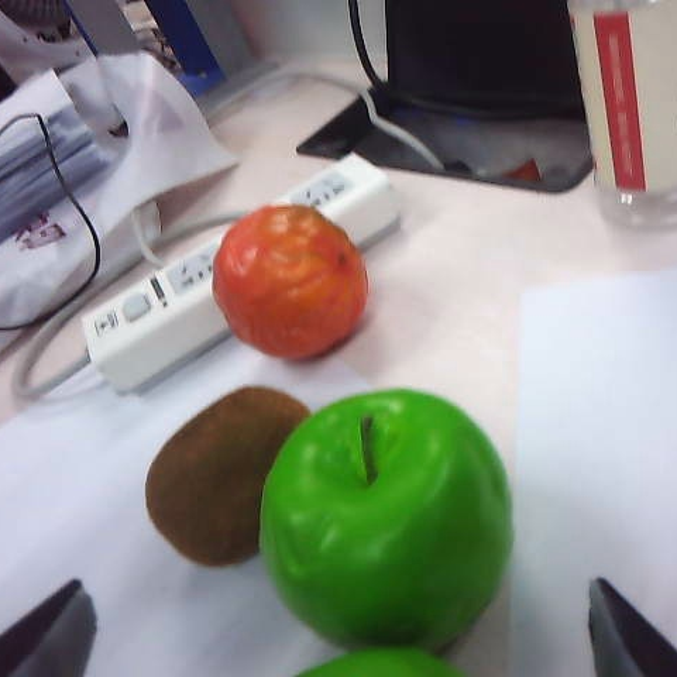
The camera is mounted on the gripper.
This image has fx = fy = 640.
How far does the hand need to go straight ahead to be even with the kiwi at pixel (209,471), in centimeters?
10.7 centimeters or so.

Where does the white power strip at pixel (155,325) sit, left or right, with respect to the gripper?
Left, judging by the image.

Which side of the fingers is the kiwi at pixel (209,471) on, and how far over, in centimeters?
6.1 centimeters to the left, more or less.

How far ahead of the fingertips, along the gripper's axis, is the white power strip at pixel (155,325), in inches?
Approx. 9.4 inches.

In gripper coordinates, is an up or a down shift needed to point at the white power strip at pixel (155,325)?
Shift down.

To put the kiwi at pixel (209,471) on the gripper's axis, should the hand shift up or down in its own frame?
You'd move down.

